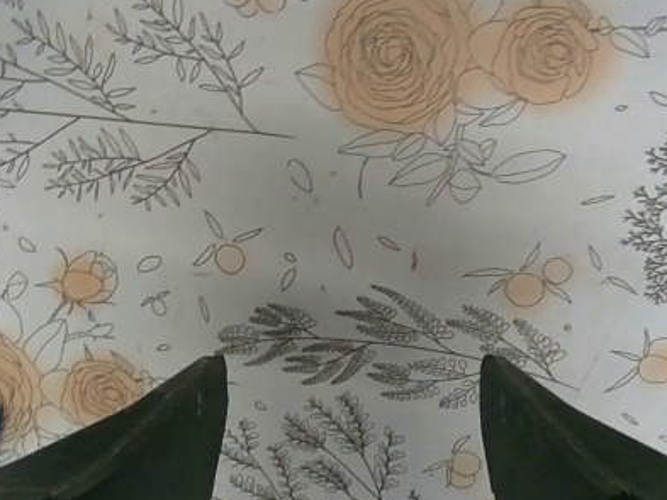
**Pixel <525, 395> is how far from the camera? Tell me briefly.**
Around 11.3 centimeters.

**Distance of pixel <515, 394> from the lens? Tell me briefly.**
Maybe 11.5 centimeters.

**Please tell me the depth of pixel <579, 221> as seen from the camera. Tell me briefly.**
About 19.1 centimeters from the camera.

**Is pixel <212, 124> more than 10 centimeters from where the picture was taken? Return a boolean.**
true

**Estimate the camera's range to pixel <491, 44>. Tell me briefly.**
Roughly 18.5 centimeters from the viewpoint.

